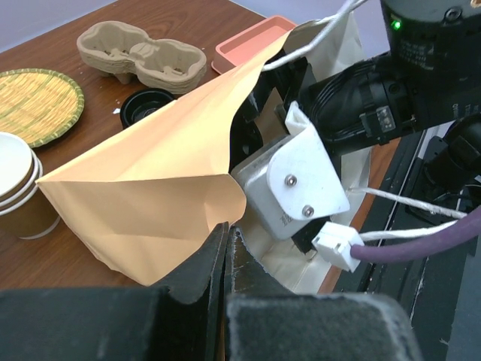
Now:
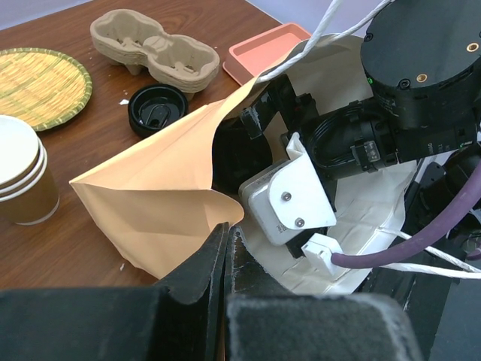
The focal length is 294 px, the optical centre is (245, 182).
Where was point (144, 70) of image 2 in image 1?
[134, 78]
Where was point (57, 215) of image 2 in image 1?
[60, 226]
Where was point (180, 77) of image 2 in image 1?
[169, 79]
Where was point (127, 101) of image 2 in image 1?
[119, 109]
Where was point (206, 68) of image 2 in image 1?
[193, 67]
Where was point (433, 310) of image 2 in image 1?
[450, 285]
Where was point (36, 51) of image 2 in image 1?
[27, 71]
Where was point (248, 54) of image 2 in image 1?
[235, 51]
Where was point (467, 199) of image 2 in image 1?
moved
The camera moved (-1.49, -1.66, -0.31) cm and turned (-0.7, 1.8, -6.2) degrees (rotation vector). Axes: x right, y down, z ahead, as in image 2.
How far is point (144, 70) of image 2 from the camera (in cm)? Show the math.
Same point in image 1: (134, 78)
Lens distortion: small
With the camera's turn undone = (134, 78) rotated by (0.7, -1.8, 6.2) degrees = (135, 61)
Shift in x = 135 - 144 = -9 px, too small to triangulate
Depth ≈ 53.7 cm
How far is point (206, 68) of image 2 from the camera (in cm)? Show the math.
Same point in image 1: (193, 67)
Lens distortion: small
With the camera's turn undone = (193, 67) rotated by (0.7, -1.8, 6.2) degrees = (196, 57)
Shift in y = 57 - 68 = -11 px
Pixels from centre = 57 - 182 = -125 px
Depth = (focal length · move down - pixels from centre · move ahead) / shift = (294 · (-1.66) - (-125) · (-0.31)) / (-11) = (-488.04 - 38.75) / (-11) = -526.79 / (-11) = 47.9 cm
